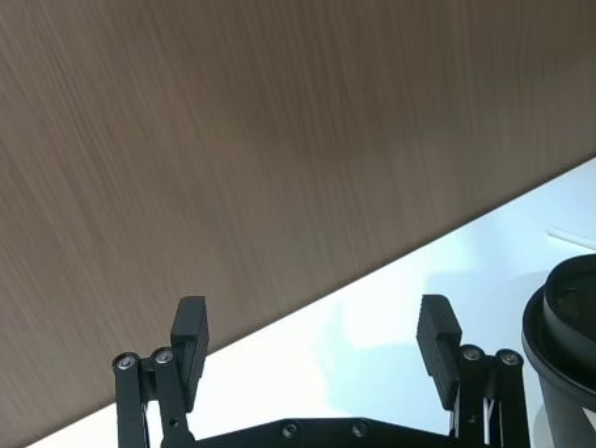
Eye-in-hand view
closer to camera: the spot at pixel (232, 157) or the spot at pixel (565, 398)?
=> I'd say the spot at pixel (565, 398).
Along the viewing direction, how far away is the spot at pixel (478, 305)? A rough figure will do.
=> About 39 cm from the camera.
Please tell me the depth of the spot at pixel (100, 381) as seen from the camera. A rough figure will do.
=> Depth: 39 cm.
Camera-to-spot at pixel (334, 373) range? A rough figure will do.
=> Its depth is about 37 cm.
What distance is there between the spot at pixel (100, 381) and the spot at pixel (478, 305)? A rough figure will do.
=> Around 29 cm.
